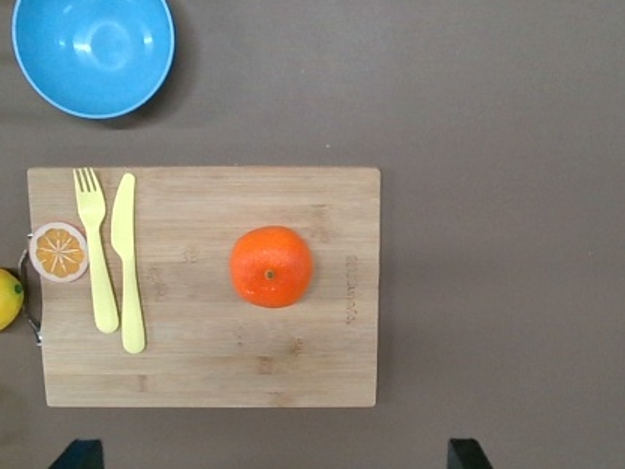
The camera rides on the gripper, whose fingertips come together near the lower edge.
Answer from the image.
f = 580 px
> Is the tool tip left of the orange near <271, 262>? Answer yes or no.
no
> Teleop check — nudging the hand 900 mm forward, would it still be short of the pale yellow fork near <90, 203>? Answer yes or no.
no
> What planar move lines the claw up with the knife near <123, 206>, no forward motion? Reply in plain English.
Move the gripper 168 mm left and 52 mm up.
> Should the arm shift up or down, in the image from its camera, to be aimed at the pale yellow fork? Reply in plain English.
Up.
> Say whether the arm needs to shift left or right to align with the pale yellow fork. Reply in plain English.
The answer is left.
> How far forward of the tool tip is the orange near <271, 262>, along the tool axis? Reply in plain English.
336 mm along the approach axis.
